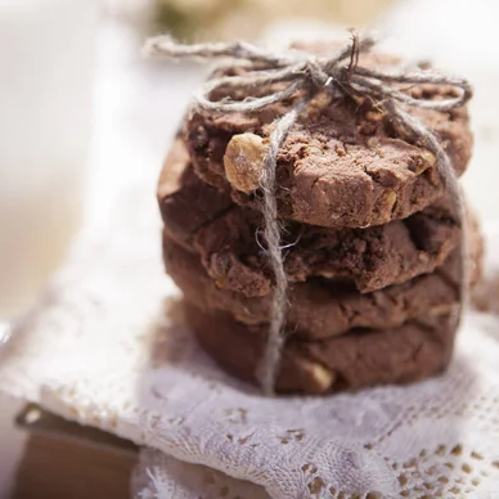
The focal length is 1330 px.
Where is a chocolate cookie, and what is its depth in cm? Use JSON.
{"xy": [320, 297], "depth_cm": 29.9}
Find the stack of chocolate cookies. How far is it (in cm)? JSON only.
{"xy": [329, 241], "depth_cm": 29.0}
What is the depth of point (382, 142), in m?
0.284
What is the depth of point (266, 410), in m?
0.302
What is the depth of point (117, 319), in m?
0.334
